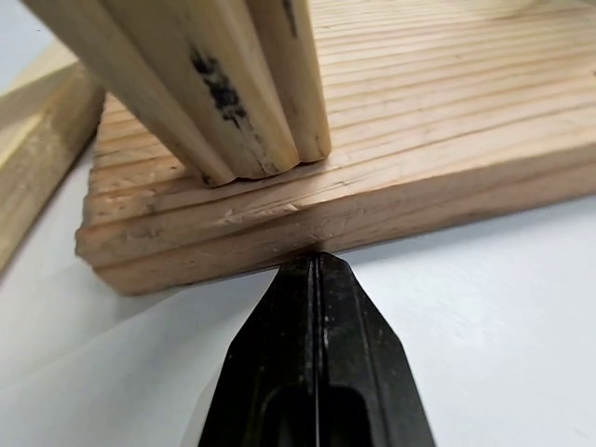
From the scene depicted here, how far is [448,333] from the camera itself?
0.085 metres

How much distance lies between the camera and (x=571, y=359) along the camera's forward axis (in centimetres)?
7.9

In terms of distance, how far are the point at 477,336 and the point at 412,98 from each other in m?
0.082

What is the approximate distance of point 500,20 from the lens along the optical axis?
14.1cm

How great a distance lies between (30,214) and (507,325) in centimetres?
17.4

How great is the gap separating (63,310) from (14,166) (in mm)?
59

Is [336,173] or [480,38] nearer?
[336,173]

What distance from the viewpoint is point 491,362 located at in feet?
0.261

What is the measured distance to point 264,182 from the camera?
82mm

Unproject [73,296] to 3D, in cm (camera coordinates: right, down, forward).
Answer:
(-8.0, 1.8, 9.6)

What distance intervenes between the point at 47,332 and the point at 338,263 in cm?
9.4

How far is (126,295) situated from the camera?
95 millimetres

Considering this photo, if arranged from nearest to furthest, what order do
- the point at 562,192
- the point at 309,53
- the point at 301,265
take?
the point at 309,53 → the point at 301,265 → the point at 562,192

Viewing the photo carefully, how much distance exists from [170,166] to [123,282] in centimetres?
3.9

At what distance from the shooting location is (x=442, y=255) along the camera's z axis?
0.099 m

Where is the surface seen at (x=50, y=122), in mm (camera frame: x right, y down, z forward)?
(-109, -51, 119)

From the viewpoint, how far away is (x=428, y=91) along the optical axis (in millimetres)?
104

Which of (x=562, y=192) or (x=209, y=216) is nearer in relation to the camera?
(x=209, y=216)

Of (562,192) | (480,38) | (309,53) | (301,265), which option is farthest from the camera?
(480,38)

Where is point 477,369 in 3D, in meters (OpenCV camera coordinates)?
(0.047, 0.035, 0.079)

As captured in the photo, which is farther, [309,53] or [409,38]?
[409,38]

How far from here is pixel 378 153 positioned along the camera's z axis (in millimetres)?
86
